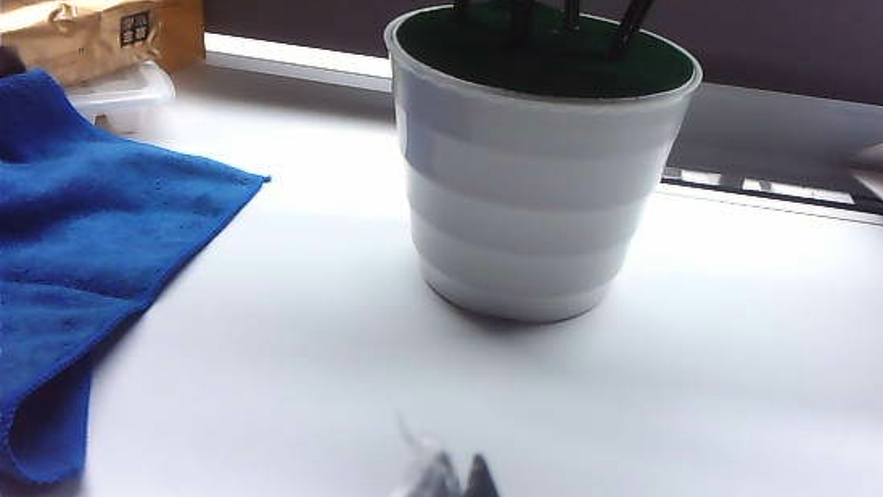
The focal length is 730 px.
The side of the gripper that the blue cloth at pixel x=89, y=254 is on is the left.
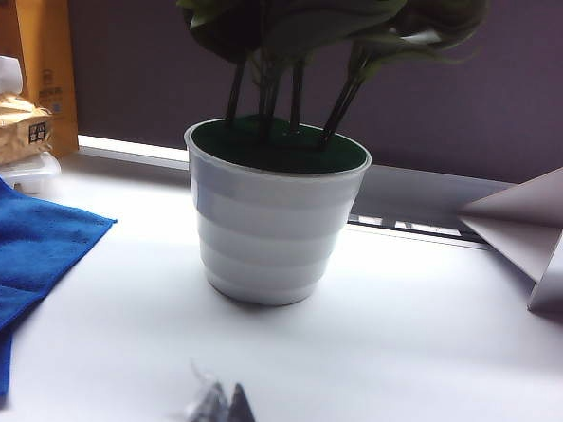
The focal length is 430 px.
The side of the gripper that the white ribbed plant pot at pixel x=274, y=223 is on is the right.
